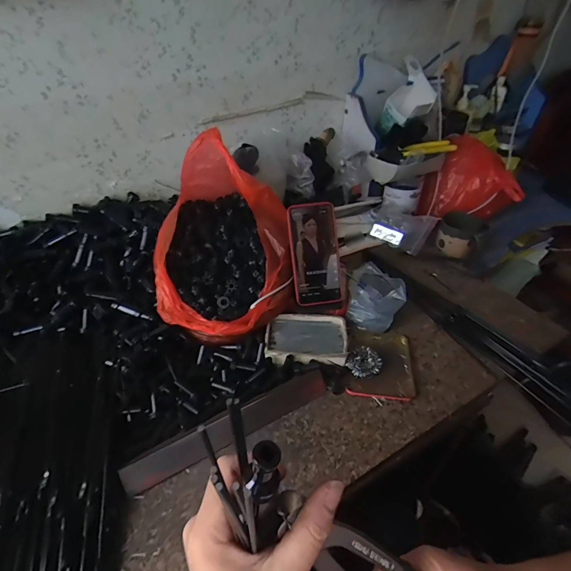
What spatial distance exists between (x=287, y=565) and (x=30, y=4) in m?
0.758

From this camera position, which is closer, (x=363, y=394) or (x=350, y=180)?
(x=363, y=394)

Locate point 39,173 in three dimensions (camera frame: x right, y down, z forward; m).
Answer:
(-0.461, -0.211, 0.639)

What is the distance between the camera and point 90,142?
647 mm

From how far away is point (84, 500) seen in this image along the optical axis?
37.9 cm

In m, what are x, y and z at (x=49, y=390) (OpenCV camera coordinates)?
(-0.316, 0.140, 0.456)

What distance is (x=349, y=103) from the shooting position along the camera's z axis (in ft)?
2.809

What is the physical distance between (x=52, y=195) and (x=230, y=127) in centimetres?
39.1

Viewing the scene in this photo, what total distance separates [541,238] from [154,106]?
1221 mm

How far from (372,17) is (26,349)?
0.944 m

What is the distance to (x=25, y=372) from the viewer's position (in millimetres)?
466

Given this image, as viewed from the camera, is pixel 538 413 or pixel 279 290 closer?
pixel 279 290

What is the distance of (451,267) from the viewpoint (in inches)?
28.33

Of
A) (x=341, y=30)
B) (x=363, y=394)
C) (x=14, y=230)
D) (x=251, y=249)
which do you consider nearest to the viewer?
(x=363, y=394)

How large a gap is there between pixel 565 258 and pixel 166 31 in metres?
1.399

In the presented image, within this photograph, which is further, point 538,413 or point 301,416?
point 538,413

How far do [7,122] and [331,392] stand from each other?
2.275 feet

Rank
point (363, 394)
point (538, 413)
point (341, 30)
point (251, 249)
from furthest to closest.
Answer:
1. point (538, 413)
2. point (341, 30)
3. point (251, 249)
4. point (363, 394)

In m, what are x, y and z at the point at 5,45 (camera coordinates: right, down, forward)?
(-0.427, -0.366, 0.519)

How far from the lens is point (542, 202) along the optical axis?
1.056 m

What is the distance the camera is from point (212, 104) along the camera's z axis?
70.9 centimetres

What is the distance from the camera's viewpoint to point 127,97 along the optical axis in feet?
2.086

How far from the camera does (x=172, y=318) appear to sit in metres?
0.501
